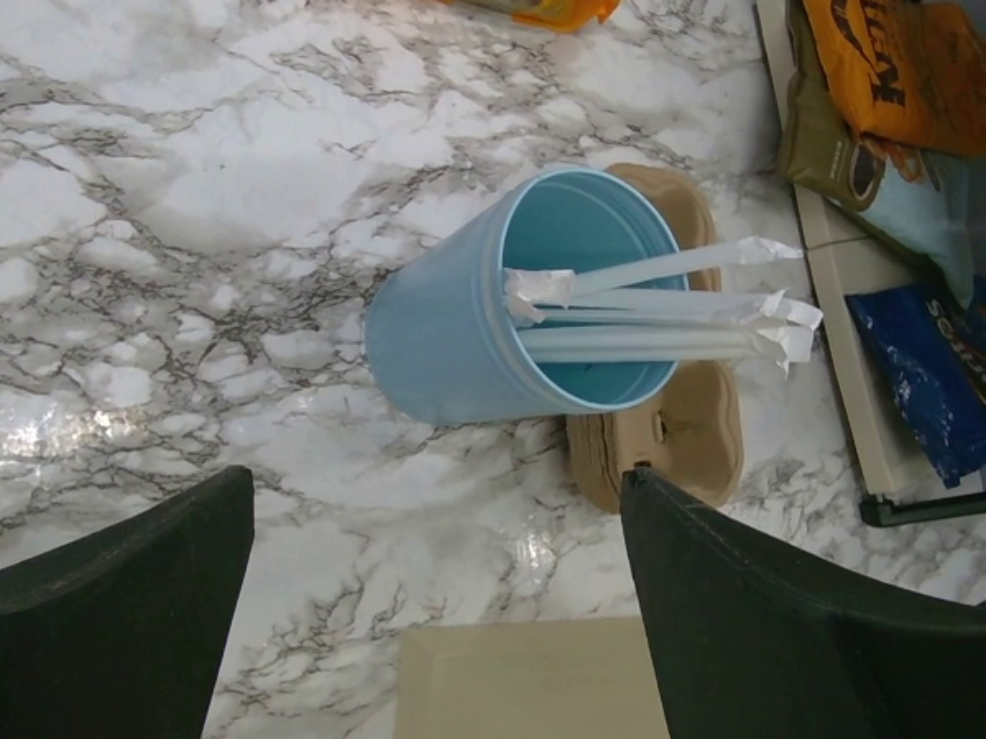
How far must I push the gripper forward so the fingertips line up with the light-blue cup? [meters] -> 0.129m
